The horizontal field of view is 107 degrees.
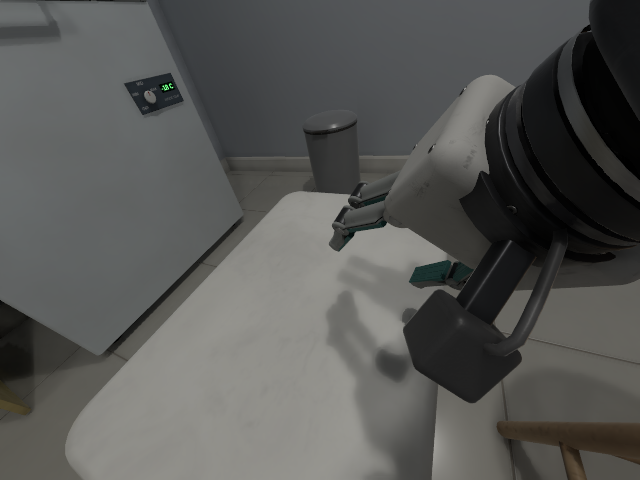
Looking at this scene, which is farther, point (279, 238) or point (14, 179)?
point (14, 179)

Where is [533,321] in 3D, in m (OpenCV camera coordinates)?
(0.056, 0.021, 0.062)

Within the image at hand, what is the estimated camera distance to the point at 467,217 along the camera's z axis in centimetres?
9.3

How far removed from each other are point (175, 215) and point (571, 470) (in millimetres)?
1110

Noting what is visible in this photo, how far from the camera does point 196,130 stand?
0.92m

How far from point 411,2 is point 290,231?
3.528 ft

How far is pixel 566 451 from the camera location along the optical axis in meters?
0.33

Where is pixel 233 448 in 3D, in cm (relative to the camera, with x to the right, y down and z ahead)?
(-7.3, 17.5, 20.0)

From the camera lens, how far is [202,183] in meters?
0.97

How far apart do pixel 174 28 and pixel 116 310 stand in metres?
1.48

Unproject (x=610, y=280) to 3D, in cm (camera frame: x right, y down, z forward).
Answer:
(10.0, 1.4, 8.2)

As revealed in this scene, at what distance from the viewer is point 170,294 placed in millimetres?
916

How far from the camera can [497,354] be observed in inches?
2.58

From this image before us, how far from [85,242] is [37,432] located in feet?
1.65

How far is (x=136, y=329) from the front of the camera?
816 millimetres

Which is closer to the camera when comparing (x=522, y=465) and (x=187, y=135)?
(x=522, y=465)

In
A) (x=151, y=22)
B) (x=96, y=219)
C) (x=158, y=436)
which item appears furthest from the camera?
(x=151, y=22)

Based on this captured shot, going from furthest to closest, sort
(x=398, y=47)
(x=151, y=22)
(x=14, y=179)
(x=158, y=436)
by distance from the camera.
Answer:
(x=398, y=47) > (x=151, y=22) > (x=14, y=179) > (x=158, y=436)

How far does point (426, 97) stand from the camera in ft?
3.50

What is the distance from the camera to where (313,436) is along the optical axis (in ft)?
0.65

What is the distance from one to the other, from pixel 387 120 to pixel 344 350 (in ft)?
4.01

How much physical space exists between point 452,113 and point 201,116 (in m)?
1.82

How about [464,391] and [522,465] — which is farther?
[522,465]
